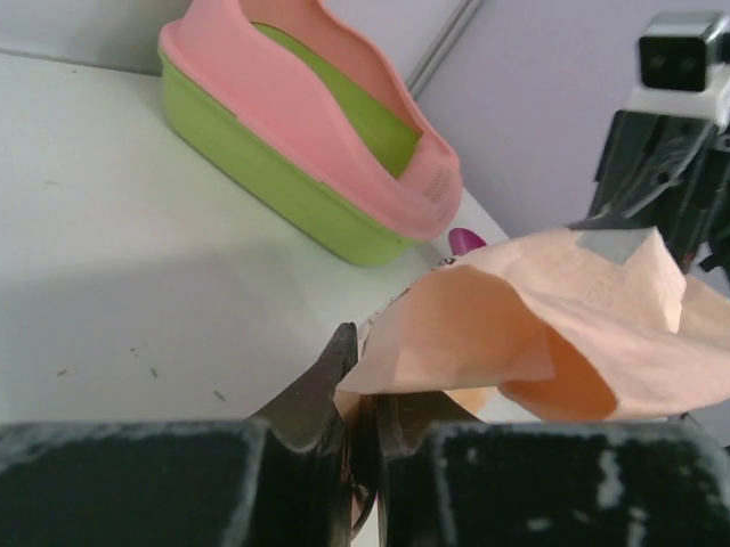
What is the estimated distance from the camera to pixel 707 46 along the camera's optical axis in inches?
10.88

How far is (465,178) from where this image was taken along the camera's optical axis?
939 millimetres

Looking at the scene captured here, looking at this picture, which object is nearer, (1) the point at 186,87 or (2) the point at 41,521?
(2) the point at 41,521

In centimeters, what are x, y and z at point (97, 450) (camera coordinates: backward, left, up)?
(-3.3, 1.8, -1.2)

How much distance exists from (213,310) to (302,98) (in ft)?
0.685

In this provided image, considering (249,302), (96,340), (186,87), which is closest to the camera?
(96,340)

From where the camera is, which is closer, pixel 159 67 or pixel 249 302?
pixel 249 302

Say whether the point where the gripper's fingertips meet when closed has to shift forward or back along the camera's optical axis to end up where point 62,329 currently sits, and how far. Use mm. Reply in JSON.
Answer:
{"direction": "forward", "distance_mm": 180}

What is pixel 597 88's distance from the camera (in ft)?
2.518

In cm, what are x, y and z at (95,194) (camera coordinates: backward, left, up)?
(-42.0, 23.1, 6.8)

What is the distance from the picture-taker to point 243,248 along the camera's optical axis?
1.556 ft

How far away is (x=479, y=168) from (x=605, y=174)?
63.3cm

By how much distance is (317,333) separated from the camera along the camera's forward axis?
17.84 inches

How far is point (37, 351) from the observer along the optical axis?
31.2cm

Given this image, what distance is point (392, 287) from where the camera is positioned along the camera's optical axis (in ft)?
1.853

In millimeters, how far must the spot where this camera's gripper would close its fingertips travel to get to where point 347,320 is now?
340

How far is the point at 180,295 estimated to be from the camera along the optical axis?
0.399 metres

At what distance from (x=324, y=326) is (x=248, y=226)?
0.132m

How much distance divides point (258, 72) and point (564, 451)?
0.477 meters

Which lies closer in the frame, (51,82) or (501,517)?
(501,517)

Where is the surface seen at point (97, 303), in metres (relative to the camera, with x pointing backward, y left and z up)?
(-0.356, 0.194, -0.022)

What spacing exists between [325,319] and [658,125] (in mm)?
309

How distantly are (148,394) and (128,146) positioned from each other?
0.884ft

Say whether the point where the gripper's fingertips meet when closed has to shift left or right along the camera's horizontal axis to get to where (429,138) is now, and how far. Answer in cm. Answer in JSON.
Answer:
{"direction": "right", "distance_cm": 8.7}

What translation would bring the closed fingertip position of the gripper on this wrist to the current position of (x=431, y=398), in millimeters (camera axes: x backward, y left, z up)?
(61, -12, -4)

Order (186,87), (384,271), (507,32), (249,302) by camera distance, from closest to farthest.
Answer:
(249,302)
(186,87)
(384,271)
(507,32)

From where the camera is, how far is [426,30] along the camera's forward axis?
86.4 cm
